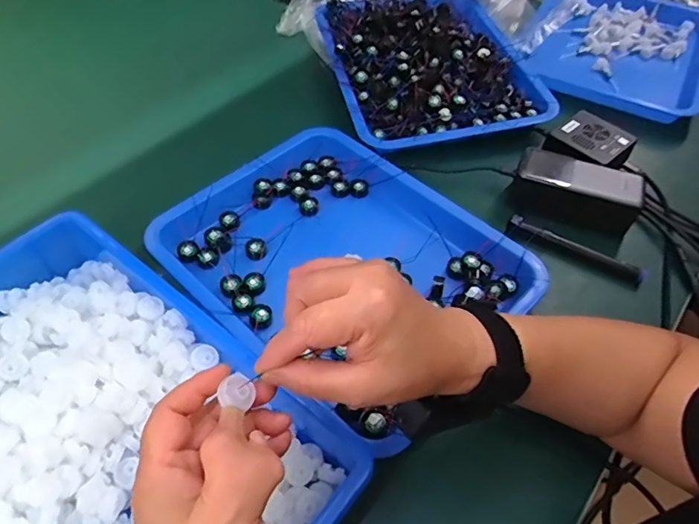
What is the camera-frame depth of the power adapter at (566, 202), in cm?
56.3
